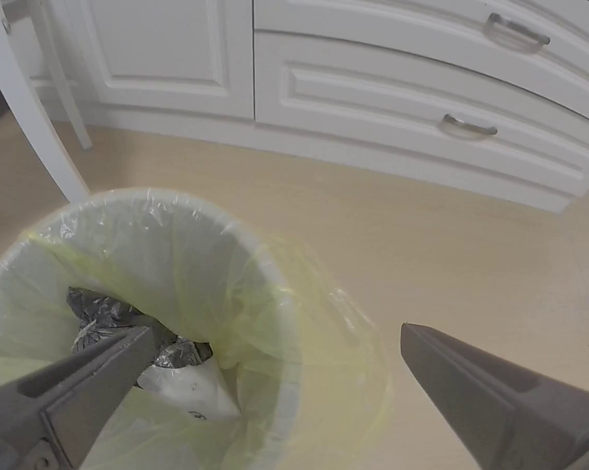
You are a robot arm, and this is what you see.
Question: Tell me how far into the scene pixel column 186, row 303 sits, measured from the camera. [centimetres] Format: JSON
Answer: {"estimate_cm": 23.7}

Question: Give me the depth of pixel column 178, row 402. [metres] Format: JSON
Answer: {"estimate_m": 0.240}

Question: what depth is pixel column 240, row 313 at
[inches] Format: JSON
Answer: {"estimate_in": 7.4}

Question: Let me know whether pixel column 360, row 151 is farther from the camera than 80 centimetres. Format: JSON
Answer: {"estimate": false}

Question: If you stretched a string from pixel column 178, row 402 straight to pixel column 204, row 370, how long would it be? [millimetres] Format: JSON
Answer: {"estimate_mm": 43}

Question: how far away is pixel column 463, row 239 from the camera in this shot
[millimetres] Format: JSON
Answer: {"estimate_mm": 491}

